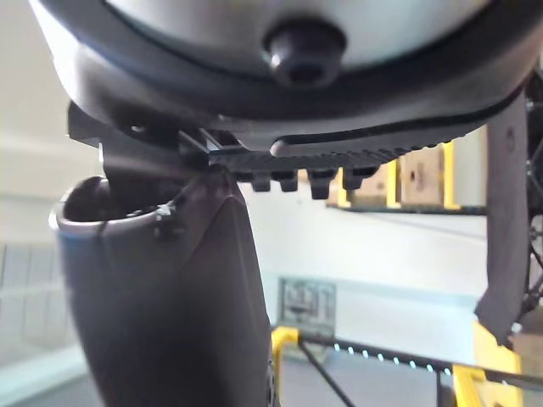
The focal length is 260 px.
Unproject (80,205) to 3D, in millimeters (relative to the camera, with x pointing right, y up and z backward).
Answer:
(-49, 0, -63)

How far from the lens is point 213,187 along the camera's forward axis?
6.7cm

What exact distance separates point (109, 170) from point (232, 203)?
33 millimetres

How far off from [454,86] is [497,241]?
3.757ft

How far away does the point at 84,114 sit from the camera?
6.8 cm

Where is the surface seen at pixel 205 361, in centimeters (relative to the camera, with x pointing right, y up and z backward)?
(-1.8, -3.8, -6.4)

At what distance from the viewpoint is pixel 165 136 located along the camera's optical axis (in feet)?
0.208

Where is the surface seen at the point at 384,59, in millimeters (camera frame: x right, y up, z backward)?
(24, 32, -56)

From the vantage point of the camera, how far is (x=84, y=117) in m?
0.068

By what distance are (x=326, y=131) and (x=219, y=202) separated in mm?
33

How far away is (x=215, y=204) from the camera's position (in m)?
0.067

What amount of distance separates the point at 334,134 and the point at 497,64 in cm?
3.6

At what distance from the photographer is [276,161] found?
90 mm

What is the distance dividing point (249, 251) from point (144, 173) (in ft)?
0.119

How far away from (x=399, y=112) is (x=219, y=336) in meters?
0.071

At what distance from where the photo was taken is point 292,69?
5.3 centimetres

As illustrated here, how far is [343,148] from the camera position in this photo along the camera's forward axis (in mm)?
75

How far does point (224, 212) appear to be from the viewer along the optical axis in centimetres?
6.9
